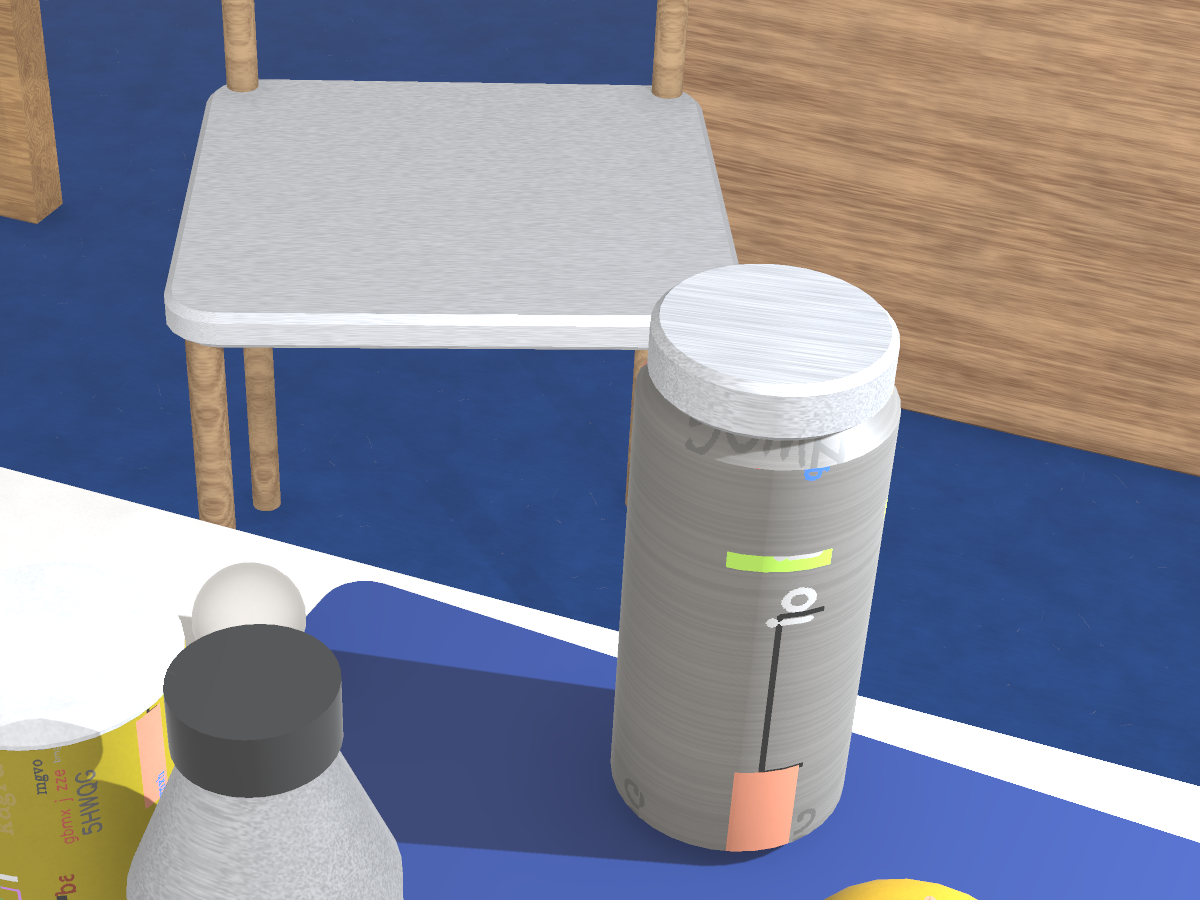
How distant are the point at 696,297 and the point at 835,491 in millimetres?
57

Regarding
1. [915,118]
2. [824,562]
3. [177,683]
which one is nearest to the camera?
[177,683]

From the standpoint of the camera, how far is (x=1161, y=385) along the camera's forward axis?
215.7 centimetres

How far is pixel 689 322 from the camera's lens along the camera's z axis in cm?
47.1

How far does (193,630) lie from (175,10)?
268.9cm

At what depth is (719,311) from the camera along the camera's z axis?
47.6cm

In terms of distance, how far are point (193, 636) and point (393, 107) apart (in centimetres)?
126.1

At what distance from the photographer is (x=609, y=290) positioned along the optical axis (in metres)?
1.56

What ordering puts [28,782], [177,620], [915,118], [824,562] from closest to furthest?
[28,782] < [177,620] < [824,562] < [915,118]

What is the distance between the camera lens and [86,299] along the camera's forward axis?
2.40m

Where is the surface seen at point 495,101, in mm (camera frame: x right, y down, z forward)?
(-93, -310, 1824)

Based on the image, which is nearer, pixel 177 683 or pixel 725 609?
pixel 177 683

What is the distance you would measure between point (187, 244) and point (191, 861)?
1.28 m

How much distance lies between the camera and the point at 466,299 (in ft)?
5.04

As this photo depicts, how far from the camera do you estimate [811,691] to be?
0.50 meters

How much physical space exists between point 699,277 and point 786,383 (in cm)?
4.9

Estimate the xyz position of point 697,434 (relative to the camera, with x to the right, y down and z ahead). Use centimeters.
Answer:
(2.2, -0.4, 46.4)

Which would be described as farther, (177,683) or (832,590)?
(832,590)

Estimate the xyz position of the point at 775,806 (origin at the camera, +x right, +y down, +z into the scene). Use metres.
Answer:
(0.044, 0.090, 0.519)

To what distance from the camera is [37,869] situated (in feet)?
1.27

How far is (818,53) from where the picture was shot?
209.3 centimetres

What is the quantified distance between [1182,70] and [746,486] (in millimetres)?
1643

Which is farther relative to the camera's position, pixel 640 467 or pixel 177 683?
pixel 640 467
